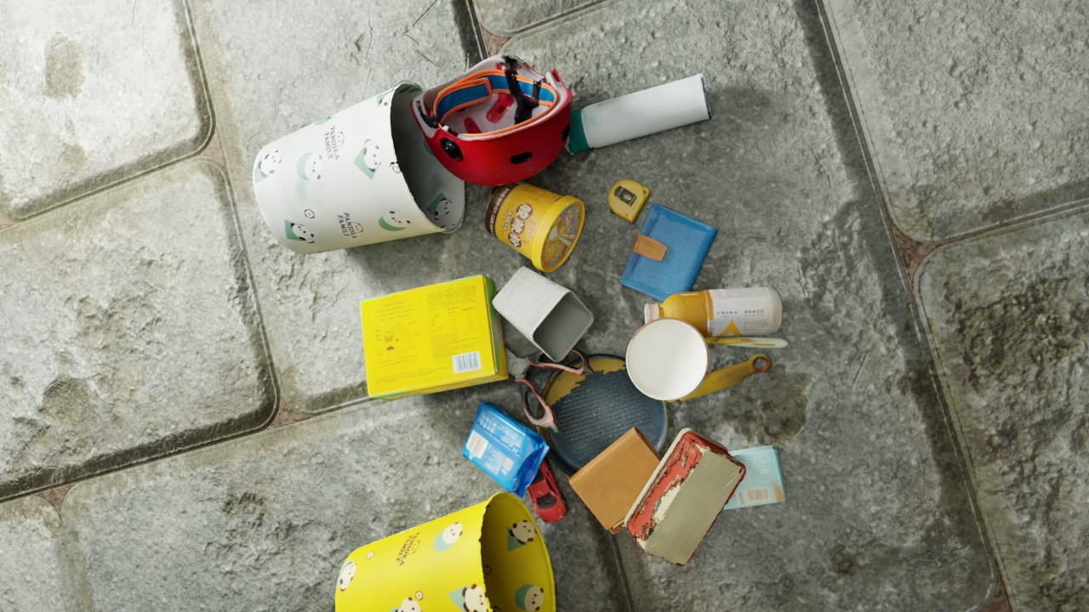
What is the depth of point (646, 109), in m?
1.123
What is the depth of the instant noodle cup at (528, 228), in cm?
117.1
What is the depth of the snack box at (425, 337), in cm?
119.8
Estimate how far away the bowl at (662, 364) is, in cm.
107.6
